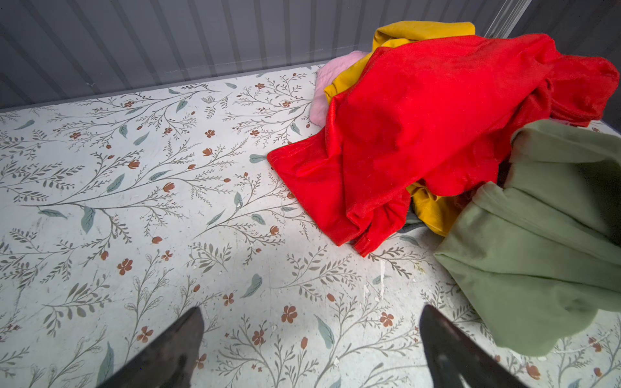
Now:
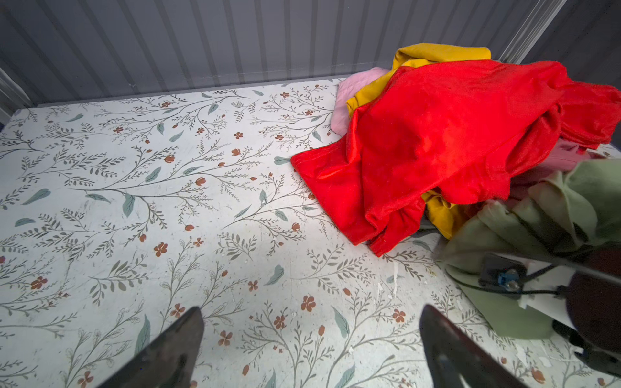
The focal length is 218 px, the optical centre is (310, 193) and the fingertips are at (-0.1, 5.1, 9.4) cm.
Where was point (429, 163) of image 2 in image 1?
[412, 152]
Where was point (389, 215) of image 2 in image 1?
[373, 211]
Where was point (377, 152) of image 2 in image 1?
[358, 144]
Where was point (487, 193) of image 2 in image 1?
[473, 183]
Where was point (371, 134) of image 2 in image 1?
[350, 124]
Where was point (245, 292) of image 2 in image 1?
[220, 307]
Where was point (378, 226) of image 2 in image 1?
[361, 225]
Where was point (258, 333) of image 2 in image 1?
[235, 352]
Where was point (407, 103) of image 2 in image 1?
[386, 87]
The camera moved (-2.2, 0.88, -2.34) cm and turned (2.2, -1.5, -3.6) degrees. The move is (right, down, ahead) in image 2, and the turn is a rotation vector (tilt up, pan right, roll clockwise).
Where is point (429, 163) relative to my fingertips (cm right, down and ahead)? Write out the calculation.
Same point in image 1: (412, 152)
Lens distortion: small
With the camera's turn undone = (412, 152) rotated by (-2.2, 1.5, 3.6) degrees = (421, 167)
Shift in x = 421 - 429 = -8 px, too small to triangulate
Estimated depth ≈ 24.5 cm
Right of the camera ≈ 13.4 cm
Down from the camera ≈ -3.2 cm
Offset = (right, down, depth) - fingertips = (13.4, -3.2, 24.5) - (-0.1, 5.1, 9.4) = (13.5, -8.3, 15.1) cm
Between the fingers? no
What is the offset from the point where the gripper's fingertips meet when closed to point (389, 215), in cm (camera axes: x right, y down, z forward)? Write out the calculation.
Same point in image 1: (373, 211)
Lens distortion: small
With the camera's turn undone = (373, 211) rotated by (-2.2, 1.5, 3.6) degrees = (378, 224)
Shift in x = 378 - 389 = -11 px
Pixels from centre = 378 - 310 = 68 px
Depth = (focal length * move right - pixels from centre * move ahead) / shift = (218 * (-2.2) - 68 * (-2.34)) / (-11) = (-479.6 - (-159.12)) / (-11) = -320.48 / (-11) = 29.1 cm
Right of the camera ≈ 10.6 cm
Down from the camera ≈ 2.7 cm
Offset = (right, down, depth) - fingertips = (10.6, 2.7, 29.1) - (-0.1, 5.1, 9.4) = (10.7, -2.4, 19.7) cm
Between the fingers? no
